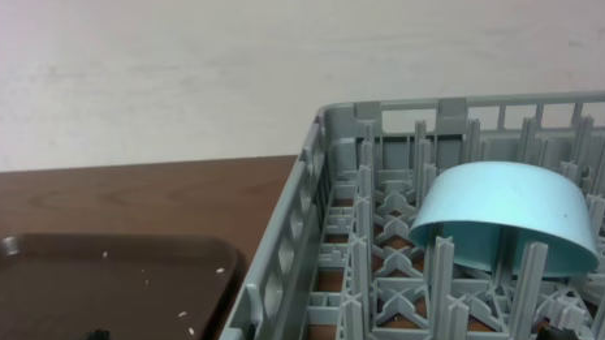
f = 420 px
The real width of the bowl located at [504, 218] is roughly 10.0cm.
